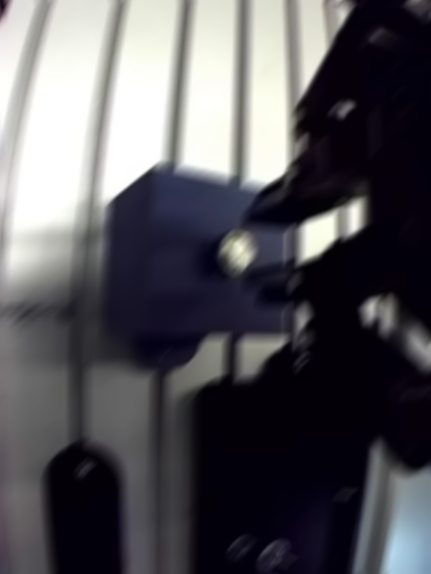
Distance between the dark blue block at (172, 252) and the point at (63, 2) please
approx. 19.8cm

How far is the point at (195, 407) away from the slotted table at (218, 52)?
approx. 25.1cm

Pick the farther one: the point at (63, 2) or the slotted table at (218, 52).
the slotted table at (218, 52)

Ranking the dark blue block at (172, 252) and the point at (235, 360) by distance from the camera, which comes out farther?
the point at (235, 360)

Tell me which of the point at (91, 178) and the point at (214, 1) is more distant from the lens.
the point at (214, 1)

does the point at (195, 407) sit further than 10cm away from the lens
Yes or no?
yes

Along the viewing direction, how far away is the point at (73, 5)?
approx. 23.8cm

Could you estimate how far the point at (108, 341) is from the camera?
approx. 24.3cm

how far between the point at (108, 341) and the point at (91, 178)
approx. 9.6cm

